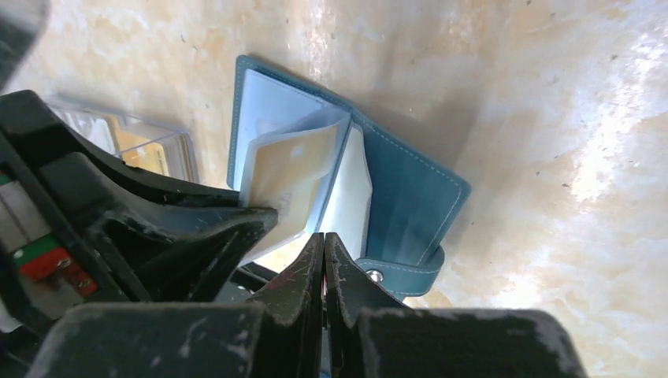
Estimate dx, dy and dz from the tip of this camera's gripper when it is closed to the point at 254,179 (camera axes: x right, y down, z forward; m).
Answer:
(-0.033, -0.026, 0.010)

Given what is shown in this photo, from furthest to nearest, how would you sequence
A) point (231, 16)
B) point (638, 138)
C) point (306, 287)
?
point (231, 16) > point (638, 138) > point (306, 287)

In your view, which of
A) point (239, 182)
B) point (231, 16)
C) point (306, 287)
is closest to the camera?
point (306, 287)

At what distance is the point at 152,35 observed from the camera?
0.241m

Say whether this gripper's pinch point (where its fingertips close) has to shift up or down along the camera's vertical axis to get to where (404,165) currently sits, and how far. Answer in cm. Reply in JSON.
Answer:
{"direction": "up", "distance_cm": 3.4}

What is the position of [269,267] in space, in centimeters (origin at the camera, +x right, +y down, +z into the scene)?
(-5.7, 6.6, 29.5)

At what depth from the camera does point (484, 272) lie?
7.80 inches

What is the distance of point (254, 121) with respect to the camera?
0.224 m

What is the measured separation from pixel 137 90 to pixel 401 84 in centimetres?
22.1

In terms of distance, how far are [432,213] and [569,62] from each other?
9.2 cm

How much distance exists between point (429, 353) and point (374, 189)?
0.555ft

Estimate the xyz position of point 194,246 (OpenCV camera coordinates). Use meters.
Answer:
(-0.056, 0.022, 0.138)

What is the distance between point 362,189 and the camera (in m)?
0.194

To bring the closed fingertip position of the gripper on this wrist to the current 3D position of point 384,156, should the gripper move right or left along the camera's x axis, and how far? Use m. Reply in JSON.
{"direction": "right", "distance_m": 0.032}

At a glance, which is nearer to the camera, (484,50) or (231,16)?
(484,50)

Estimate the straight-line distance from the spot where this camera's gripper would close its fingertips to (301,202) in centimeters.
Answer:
5.4

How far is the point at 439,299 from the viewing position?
22.2 centimetres

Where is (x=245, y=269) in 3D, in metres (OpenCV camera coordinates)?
(-0.084, 0.074, 0.322)

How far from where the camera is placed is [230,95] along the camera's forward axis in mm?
231

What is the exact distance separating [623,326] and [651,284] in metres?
0.029

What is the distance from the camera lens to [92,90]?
0.304 metres

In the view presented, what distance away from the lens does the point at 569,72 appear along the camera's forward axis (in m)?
0.139

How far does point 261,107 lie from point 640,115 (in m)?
0.189

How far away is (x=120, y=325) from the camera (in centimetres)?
3.2

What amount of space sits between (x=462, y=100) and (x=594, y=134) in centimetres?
5.7

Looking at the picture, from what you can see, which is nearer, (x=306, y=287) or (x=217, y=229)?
(x=306, y=287)

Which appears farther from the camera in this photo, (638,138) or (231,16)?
(231,16)
